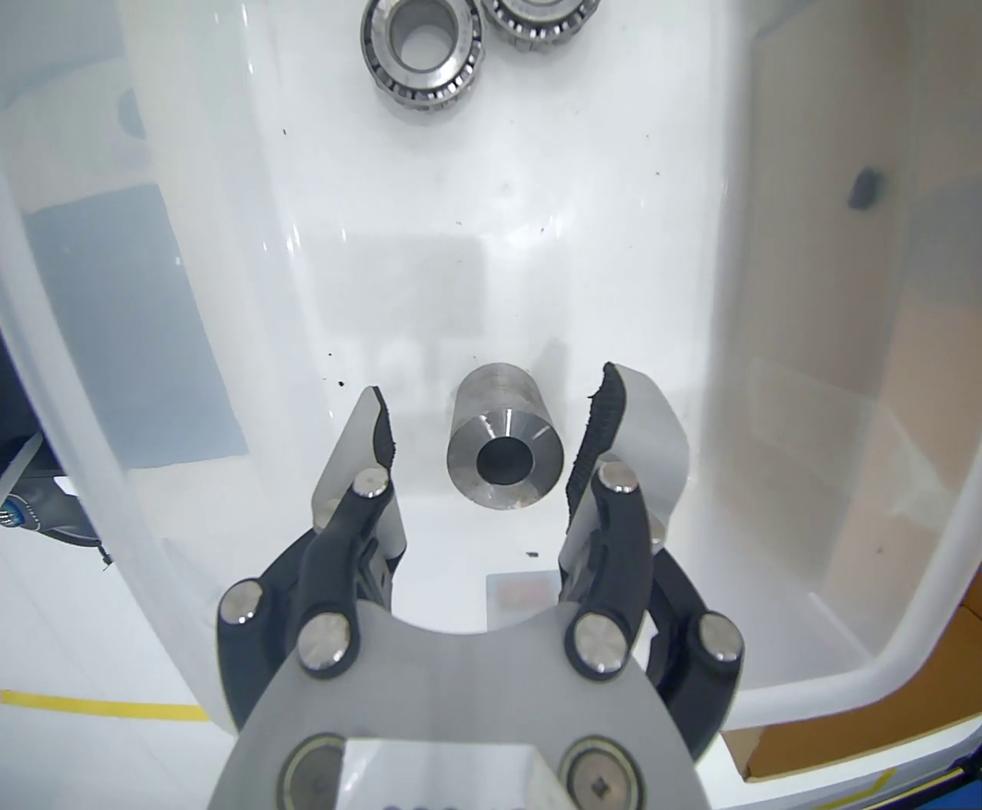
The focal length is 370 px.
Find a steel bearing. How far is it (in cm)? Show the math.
Position in the image: (390, 24)
Opposite edges: (364, 55), (482, 55)
Span in pixels = 482 - 364 = 118 px
Actual span: about 3.6 cm
Depth = focal length * actual span / span in pixels = 370 * 3.6 / 118 = 11.3 cm
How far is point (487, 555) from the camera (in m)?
0.193
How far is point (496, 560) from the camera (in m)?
0.194
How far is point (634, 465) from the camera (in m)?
0.090
